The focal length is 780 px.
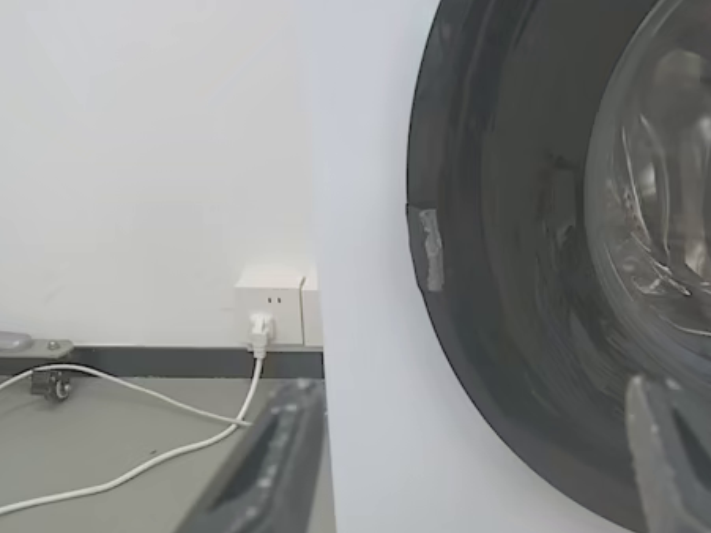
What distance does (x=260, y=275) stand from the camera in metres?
1.178

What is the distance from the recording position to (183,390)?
4.049 ft

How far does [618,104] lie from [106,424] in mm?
937

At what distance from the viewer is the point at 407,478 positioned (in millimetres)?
526

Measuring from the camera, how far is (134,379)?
1264mm

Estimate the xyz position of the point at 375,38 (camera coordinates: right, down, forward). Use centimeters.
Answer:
(1.2, -11.7, 41.8)

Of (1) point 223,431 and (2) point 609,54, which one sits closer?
(2) point 609,54

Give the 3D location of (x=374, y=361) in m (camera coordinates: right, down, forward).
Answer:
(0.012, 0.060, 0.492)

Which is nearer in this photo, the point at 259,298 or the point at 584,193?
the point at 584,193

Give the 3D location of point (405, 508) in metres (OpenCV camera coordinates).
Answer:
(0.035, 0.171, 0.537)

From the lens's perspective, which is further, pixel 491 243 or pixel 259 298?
pixel 259 298

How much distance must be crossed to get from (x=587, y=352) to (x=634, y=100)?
14.9 cm

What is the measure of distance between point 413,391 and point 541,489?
0.118 metres

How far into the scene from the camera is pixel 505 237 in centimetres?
42.7

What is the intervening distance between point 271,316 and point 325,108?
30.96 inches

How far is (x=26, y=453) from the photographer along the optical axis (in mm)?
1095

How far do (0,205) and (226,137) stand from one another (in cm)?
34.2

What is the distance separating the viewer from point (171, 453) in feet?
3.489

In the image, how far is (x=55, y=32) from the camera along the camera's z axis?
1.061 meters

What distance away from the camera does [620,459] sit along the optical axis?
462 mm

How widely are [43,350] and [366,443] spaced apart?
2.838 ft
